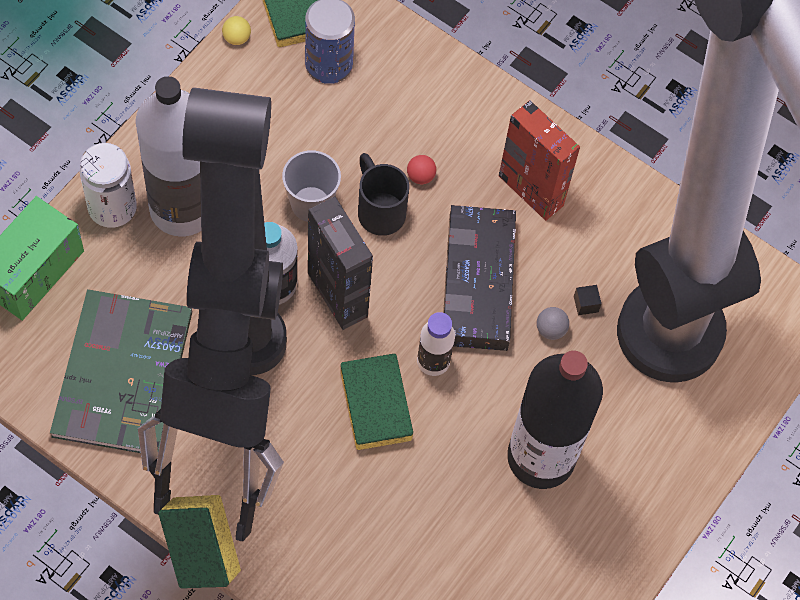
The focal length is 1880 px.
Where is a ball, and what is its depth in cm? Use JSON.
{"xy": [421, 169], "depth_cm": 251.3}
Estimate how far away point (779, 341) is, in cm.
247.6
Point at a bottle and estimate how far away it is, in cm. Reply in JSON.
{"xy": [436, 345], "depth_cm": 234.9}
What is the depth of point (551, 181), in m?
2.440
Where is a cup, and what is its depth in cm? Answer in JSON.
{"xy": [310, 180], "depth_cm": 251.9}
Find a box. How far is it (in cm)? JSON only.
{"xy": [538, 160], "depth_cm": 242.9}
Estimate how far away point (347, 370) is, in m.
2.401
